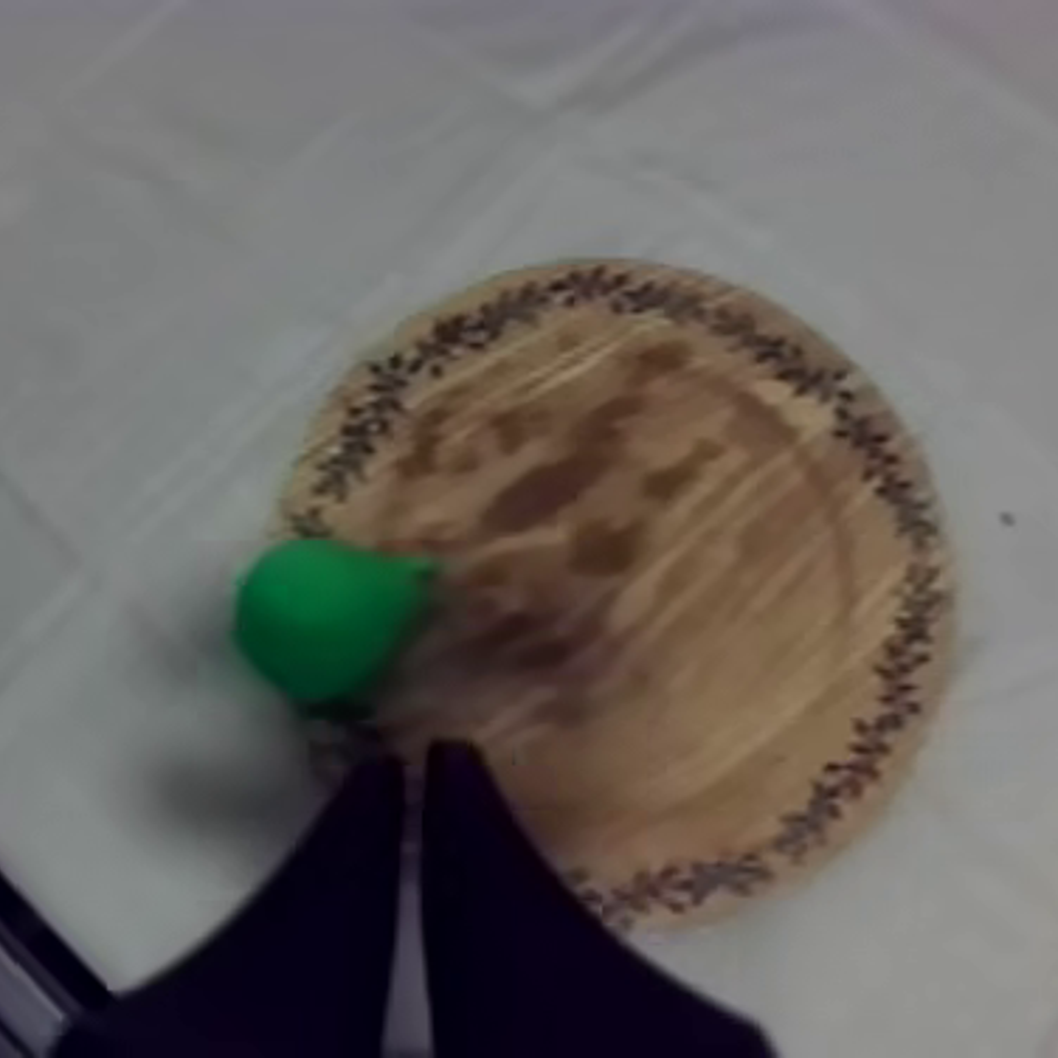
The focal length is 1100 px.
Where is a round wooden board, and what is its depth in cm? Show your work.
Position in the image: (609, 440)
Edge pixels: (372, 354), (896, 775)
Span in the image = sqrt((896 - 372)^2 + (775 - 354)^2) = 672 px
Real span: about 30.7 cm
Depth = focal length * real span / span in the image = 1100 * 30.7 / 672 = 50.3 cm
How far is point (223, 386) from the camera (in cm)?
51.9
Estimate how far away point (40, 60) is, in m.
0.584
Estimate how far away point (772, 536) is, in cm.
48.5
